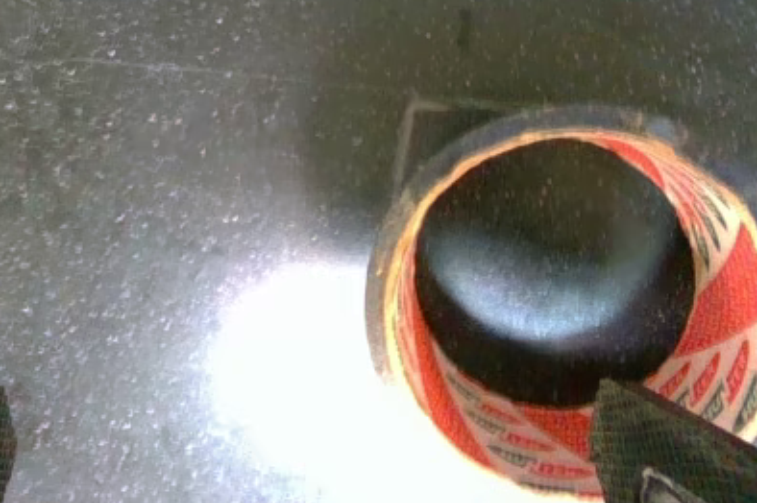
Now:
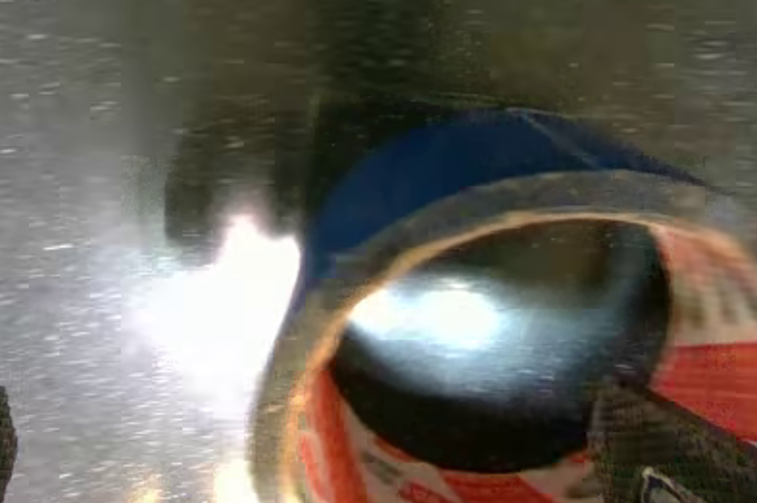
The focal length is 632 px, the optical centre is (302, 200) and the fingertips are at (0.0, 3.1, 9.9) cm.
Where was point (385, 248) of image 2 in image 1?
[447, 159]
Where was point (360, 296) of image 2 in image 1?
[434, 192]
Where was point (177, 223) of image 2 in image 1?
[314, 200]
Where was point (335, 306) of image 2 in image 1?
[417, 200]
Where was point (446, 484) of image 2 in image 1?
[526, 418]
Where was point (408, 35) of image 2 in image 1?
[475, 64]
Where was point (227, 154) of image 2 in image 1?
[352, 150]
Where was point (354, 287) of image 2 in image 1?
[430, 184]
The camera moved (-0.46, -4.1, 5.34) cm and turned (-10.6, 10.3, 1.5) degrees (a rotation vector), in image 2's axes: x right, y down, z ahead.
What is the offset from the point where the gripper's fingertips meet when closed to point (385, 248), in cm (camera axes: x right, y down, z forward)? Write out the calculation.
Same point in image 1: (447, 159)
Lens distortion: small
With the camera's turn undone = (447, 159) rotated by (10.6, -10.3, -1.5) degrees = (331, 39)
Disparity in y = 39 − 248 = -209 px
Pixels from centre = 39 − 200 = -161 px
Depth = (focal length × move down − pixels from centre × move ahead) / disparity = (632 × (-4.1) − (-161) × 5.34) / (-209) = (-2591.2 − (-859.74)) / (-209) = -1731.46 / (-209) = 8.3 cm
Right of the camera = (x − centre x) × depth / focal length = (385 − 302) × 8.3 / 632 = 1.1 cm
Down from the camera = (y − centre y) × depth / focal length = (248 − 200) × 8.3 / 632 = 0.6 cm
From the fingertips = (right, down, depth) − fingertips = (1.1, 0.6, 8.3) − (0.0, 3.1, 9.9) = (1.1, -2.5, -1.6) cm
Would the fingertips close on that exact spot? no
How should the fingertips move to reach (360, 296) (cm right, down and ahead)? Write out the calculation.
Same point in image 1: (434, 192)
Lens distortion: small
With the camera's turn undone = (434, 192) rotated by (10.6, -10.3, -1.5) degrees = (318, 73)
Disparity in y = 73 − 296 = -223 px
Pixels from centre = 73 − 200 = -127 px
Depth = (focal length × move down − pixels from centre × move ahead) / disparity = (632 × (-4.1) − (-127) × 5.34) / (-223) = (-2591.2 − (-678.18)) / (-223) = -1913.02 / (-223) = 8.6 cm
Right of the camera = (x − centre x) × depth / focal length = (360 − 302) × 8.6 / 632 = 0.8 cm
Down from the camera = (y − centre y) × depth / focal length = (296 − 200) × 8.6 / 632 = 1.3 cm
From the fingertips = (right, down, depth) − fingertips = (0.8, 1.3, 8.6) − (0.0, 3.1, 9.9) = (0.8, -1.8, -1.3) cm
Would the fingertips close on that exact spot? no
